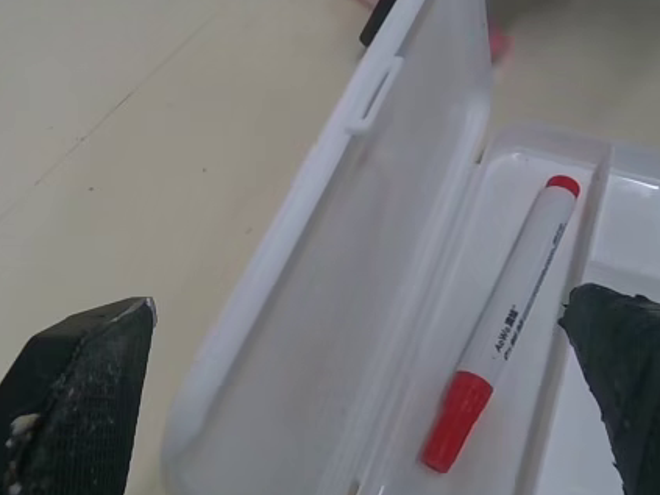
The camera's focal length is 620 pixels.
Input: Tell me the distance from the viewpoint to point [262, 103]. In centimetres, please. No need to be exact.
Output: Approx. 30 centimetres
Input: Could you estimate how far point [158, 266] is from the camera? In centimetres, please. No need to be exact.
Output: Approx. 25 centimetres
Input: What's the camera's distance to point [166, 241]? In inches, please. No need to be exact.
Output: Approx. 10 inches
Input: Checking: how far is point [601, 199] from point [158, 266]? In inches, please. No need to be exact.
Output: Approx. 7 inches
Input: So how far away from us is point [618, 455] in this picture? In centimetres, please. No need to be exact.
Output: Approx. 9 centimetres
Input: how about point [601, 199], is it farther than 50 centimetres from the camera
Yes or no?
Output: No
